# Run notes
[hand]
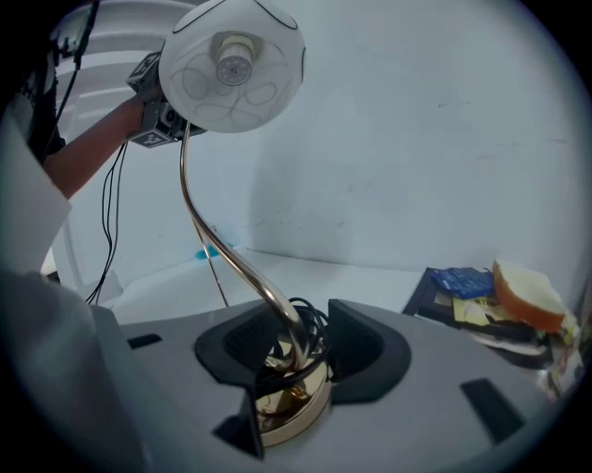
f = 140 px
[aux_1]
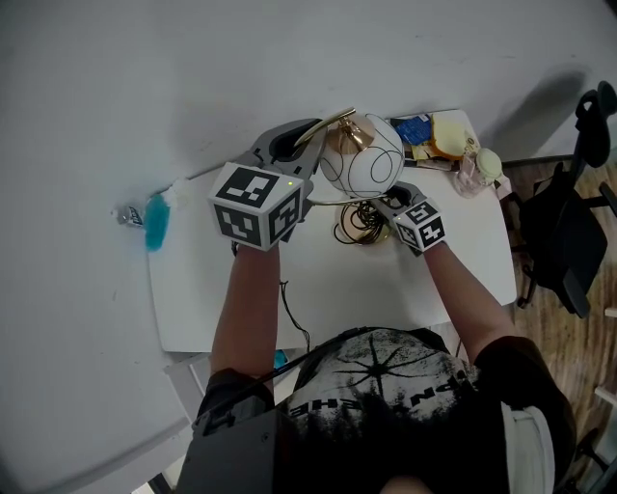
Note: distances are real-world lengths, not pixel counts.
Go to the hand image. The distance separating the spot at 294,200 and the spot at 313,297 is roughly twenty-seven centimetres.
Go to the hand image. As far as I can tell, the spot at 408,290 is nineteen centimetres from the camera.
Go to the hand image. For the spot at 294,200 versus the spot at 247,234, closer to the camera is the spot at 294,200.
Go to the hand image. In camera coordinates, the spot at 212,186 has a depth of seventy-four centimetres.
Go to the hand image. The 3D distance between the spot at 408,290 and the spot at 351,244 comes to sixteen centimetres.
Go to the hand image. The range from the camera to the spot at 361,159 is twenty-six centimetres.
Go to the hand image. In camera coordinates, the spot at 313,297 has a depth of twenty-four centimetres.
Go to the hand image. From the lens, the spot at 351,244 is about thirty-two centimetres away.
